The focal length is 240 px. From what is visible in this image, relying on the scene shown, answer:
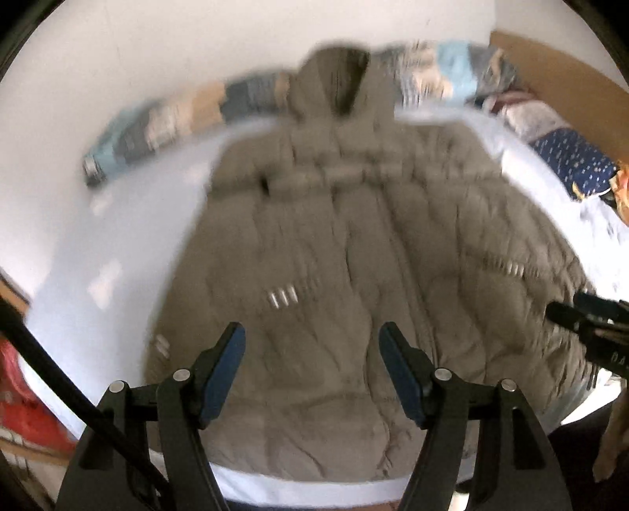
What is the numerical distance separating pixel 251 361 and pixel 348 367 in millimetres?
81

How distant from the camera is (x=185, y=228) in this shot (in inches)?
13.76

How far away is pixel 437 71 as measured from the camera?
512 millimetres

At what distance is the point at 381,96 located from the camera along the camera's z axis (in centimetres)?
46.5

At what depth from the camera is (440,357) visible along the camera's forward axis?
0.164 meters

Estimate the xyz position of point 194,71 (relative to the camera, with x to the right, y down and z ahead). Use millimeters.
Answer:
(-559, -899, 773)

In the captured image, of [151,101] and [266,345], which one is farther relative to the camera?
[151,101]

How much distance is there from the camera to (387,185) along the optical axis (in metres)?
0.285

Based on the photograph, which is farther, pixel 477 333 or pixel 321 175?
pixel 321 175

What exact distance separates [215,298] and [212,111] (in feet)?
2.121

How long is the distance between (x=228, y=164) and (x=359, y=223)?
8.60 inches

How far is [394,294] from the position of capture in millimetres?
200

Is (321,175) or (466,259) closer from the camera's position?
(466,259)

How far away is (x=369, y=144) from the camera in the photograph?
0.971 feet

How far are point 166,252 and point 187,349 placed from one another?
198 mm

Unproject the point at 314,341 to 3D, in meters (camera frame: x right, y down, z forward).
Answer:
(0.001, 0.065, 0.191)

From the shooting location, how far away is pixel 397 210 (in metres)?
0.254
